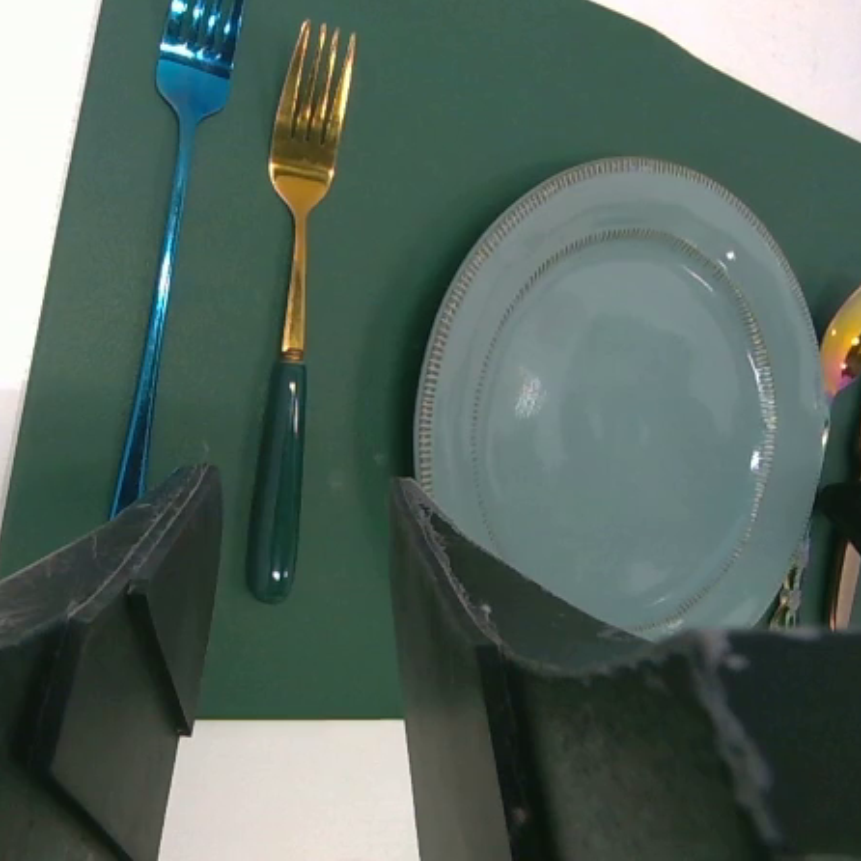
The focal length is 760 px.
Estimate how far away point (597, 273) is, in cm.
30.6
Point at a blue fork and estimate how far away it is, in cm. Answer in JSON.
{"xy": [174, 226], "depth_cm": 24.1}
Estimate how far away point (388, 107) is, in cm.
27.5
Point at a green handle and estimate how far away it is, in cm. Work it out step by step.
Location: (278, 485)
Edge pixels: (270, 601), (285, 359)
Span in the image = √((285 - 270)² + (601 - 359)²) = 242 px
True span ≈ 8.3 cm
Depth = focal length · true span / span in the image = 760 · 8.3 / 242 = 26.1 cm
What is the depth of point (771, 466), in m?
0.346
